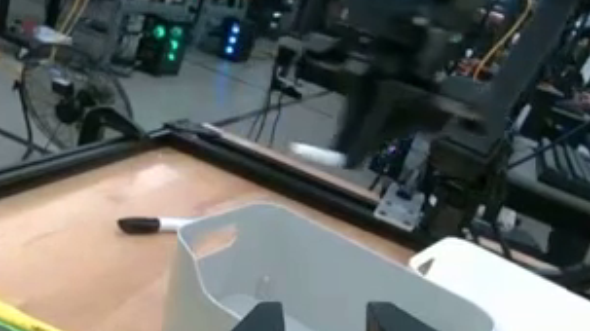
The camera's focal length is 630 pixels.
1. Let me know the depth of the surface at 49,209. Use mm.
527 mm.
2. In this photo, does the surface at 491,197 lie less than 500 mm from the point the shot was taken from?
No.
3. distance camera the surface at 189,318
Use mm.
375 mm.
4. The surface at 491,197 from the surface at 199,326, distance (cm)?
49.7 cm.
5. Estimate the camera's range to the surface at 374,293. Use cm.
45.4 cm.
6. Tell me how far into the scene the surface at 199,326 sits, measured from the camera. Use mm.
370 mm.
